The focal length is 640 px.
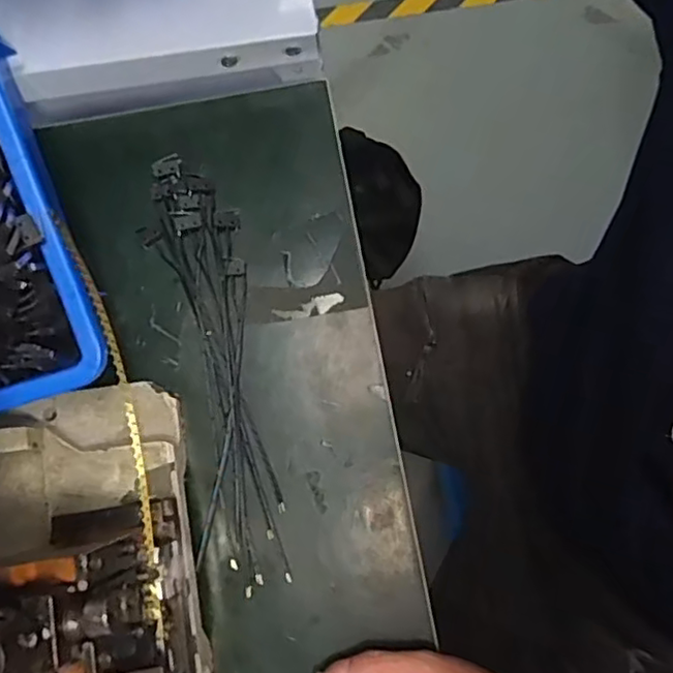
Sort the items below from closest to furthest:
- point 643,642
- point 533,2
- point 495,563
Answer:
1. point 643,642
2. point 495,563
3. point 533,2

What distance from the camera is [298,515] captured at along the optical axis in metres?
0.463

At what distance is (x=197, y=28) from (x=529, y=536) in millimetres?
532

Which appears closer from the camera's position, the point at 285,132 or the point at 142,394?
the point at 142,394

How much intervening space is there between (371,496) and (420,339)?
23.0 cm

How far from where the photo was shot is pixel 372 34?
51.19 inches

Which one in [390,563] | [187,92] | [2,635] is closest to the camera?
[2,635]

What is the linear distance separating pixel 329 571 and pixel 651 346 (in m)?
0.365

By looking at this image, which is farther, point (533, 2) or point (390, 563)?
point (533, 2)

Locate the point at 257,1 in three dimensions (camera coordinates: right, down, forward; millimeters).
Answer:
(-58, -248, 481)

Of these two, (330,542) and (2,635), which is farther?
(330,542)

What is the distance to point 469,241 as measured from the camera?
141.5 centimetres

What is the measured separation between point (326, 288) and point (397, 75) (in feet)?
3.259

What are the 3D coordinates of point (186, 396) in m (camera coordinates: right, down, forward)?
(-0.111, 0.044, 0.483)

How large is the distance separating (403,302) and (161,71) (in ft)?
1.066

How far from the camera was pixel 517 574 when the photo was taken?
2.066ft

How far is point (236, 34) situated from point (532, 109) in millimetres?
1033

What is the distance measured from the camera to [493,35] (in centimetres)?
131.1

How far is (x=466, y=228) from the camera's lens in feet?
4.621

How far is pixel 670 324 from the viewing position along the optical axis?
1.895 feet

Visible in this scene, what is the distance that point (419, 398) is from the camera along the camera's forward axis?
0.659 m

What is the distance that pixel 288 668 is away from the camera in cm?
44.8

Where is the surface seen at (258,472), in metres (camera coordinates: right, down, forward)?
(-0.056, 0.099, 0.471)
